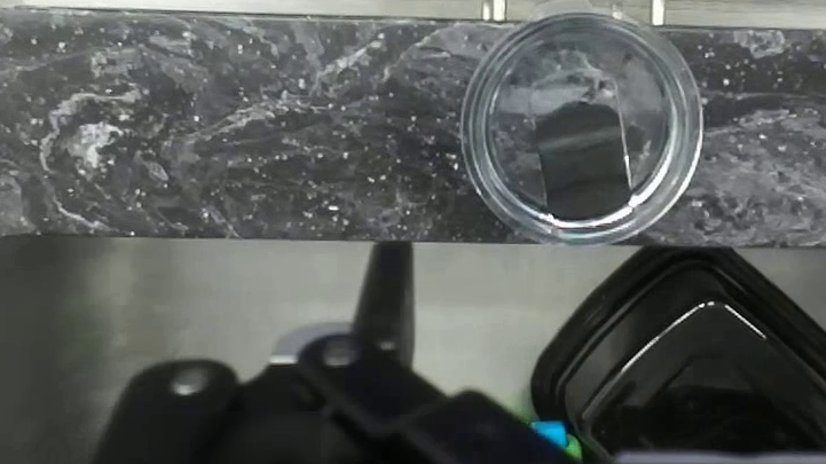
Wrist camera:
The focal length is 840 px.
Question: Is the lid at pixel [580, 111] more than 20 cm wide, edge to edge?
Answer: No

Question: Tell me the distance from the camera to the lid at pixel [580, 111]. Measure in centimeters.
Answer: 31.1 cm from the camera.

